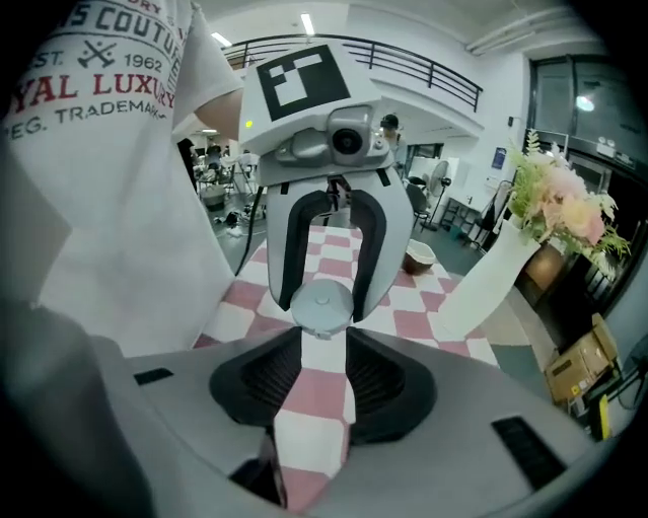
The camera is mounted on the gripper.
Does the tape measure at <321, 308> or the spot at pixel <317, 370> sit farther from the camera? The spot at pixel <317, 370>
Tell me the distance from the camera to the spot at pixel <420, 254>. In meters, please. 0.376 m
I'd like the distance from the camera to the spot at pixel <338, 129>. In meters, please. 0.087 m
Give me the depth of the spot at pixel <339, 349>. In meters, please. 0.226 m
If you measured straight from the tape measure at <321, 308> to the spot at pixel <220, 203> with a ruler, what would you get in meters? 3.247 m
Check: the spot at pixel <283, 343> nearer than 0.2 m to camera? Return a boolean. True
